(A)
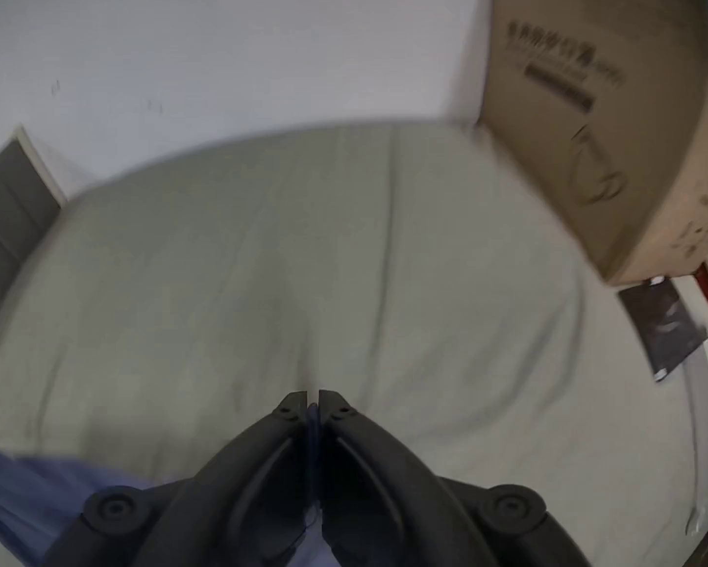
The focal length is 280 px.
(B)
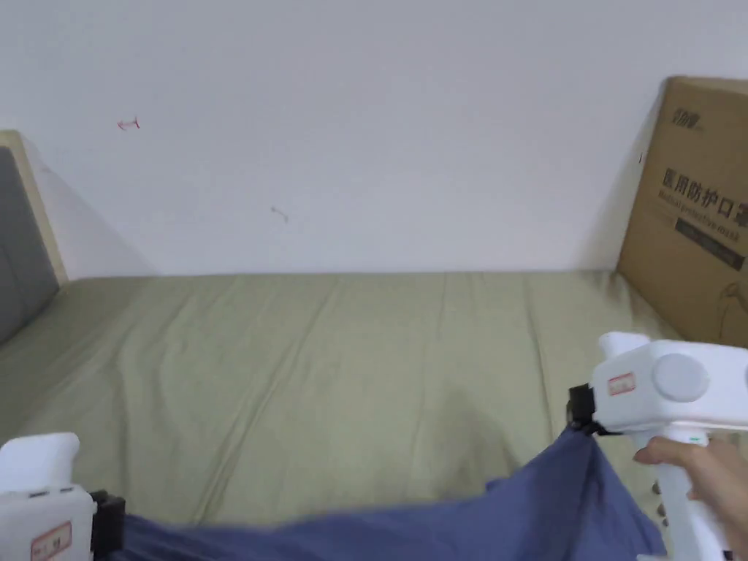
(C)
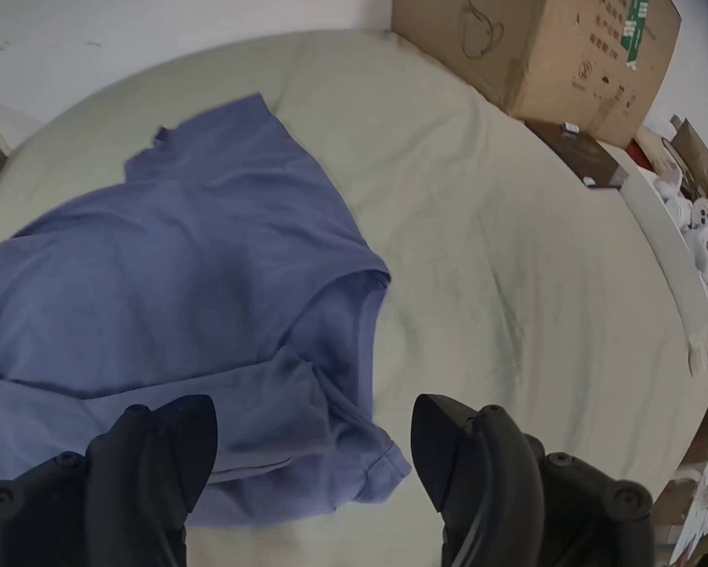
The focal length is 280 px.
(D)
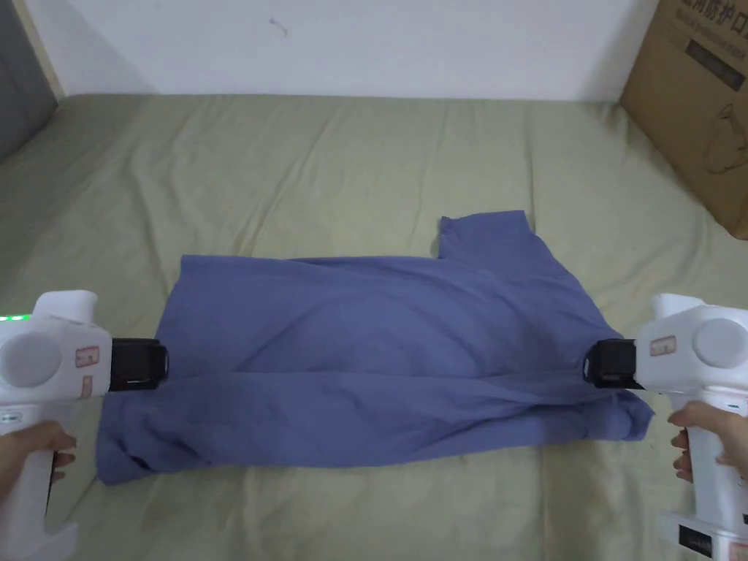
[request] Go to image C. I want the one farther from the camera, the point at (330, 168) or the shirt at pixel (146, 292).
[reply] Farther: the point at (330, 168)
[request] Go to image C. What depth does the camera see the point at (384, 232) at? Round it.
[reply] 0.23 m or so.
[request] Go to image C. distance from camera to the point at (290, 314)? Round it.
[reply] Close to 0.18 m.
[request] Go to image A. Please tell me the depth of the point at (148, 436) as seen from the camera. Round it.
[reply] The camera is 0.23 m from the point at (148, 436).
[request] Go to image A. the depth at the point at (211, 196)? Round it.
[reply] The point at (211, 196) sits about 0.49 m away.
